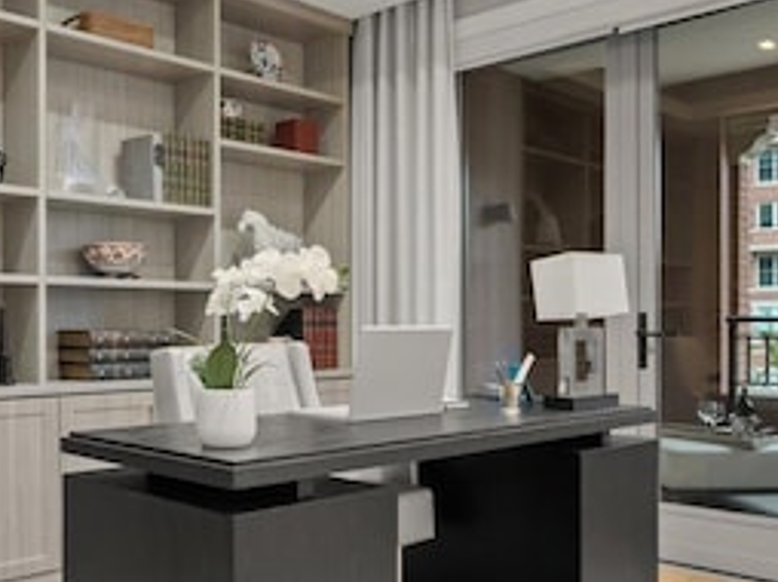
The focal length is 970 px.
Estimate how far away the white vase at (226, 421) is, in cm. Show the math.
Opposite edges: (194, 417), (258, 417)
Physical span ≈ 13.7 cm
Span in the image = 258 − 194 = 64 px
Depth = focal length × physical span ÷ span in the image = 970 × 13.7 ÷ 64 = 207.6 cm
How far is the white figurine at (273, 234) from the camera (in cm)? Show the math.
Opposite edges: (240, 240), (304, 240)
Physical span ≈ 29.9 cm
Span in the image = 304 − 240 = 64 px
Depth = focal length × physical span ÷ span in the image = 970 × 29.9 ÷ 64 = 453.2 cm
